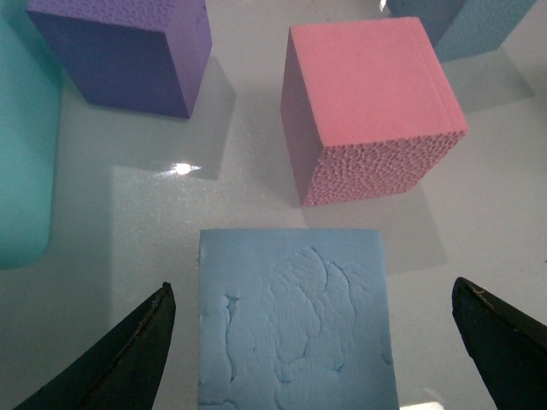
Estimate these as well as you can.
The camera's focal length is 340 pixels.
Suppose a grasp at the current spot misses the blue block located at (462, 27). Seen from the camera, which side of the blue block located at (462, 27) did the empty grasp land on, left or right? left
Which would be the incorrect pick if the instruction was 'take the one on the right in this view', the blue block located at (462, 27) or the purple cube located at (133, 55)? the purple cube
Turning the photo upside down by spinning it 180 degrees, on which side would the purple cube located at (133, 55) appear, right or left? right
